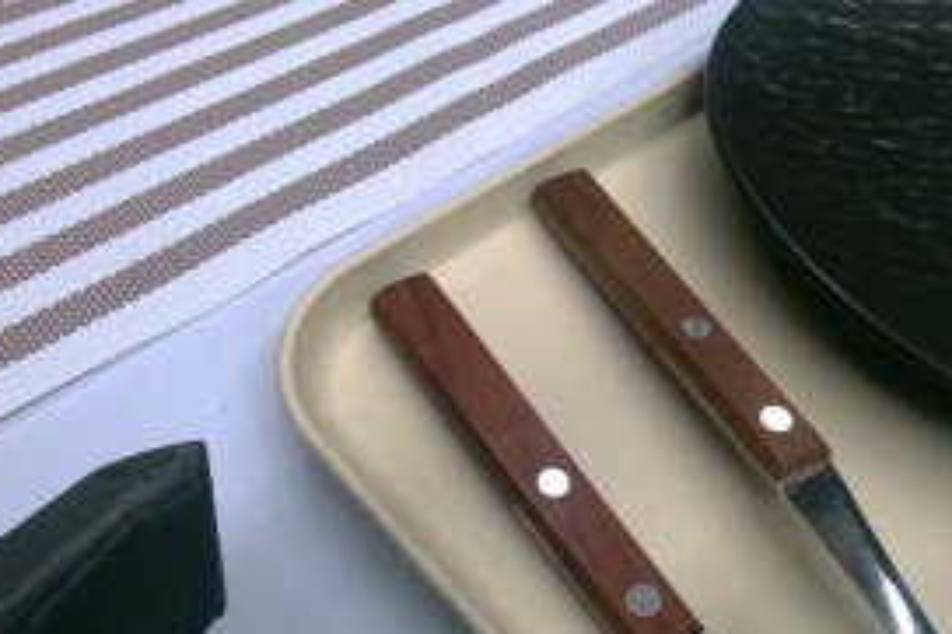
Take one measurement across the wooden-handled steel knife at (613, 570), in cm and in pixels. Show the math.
Actual size ≈ 1.3 cm
Opposite edges: (583, 594), (639, 551)
Size in pixels = √((639 - 583)² + (594 - 551)²) = 71 px
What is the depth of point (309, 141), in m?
0.215
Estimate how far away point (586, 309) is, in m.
0.181
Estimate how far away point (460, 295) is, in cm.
18.2
